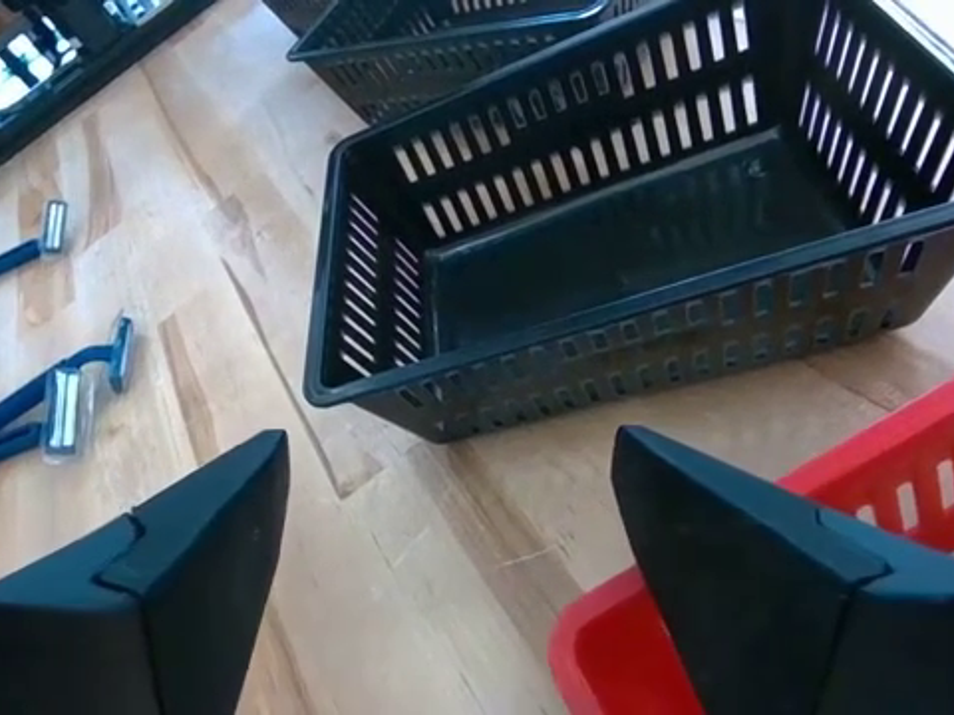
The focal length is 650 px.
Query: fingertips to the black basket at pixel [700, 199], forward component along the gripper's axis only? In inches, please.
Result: 4.6 inches
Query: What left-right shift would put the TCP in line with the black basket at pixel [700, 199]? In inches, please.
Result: 3.4 inches right
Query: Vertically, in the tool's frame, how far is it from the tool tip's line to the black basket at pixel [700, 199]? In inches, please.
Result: 1.2 inches up
